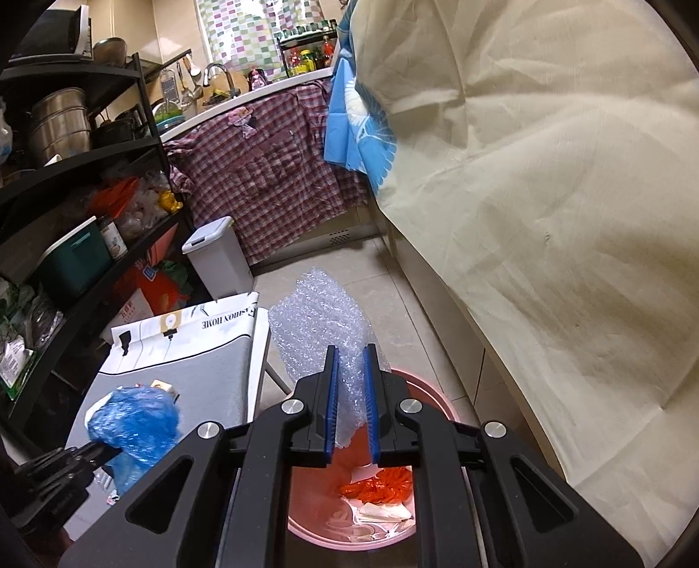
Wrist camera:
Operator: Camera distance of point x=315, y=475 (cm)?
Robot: Looks like 36.6 centimeters.
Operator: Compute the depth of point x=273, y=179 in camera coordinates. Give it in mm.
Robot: Its depth is about 1087 millimeters.
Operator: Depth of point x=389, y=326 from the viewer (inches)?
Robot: About 32.7 inches.
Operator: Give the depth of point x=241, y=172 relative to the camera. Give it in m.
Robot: The camera is 1.050 meters from point x=241, y=172.
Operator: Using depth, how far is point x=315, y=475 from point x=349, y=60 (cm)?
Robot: It's about 83.9 centimeters.
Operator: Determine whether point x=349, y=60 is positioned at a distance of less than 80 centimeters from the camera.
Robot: yes
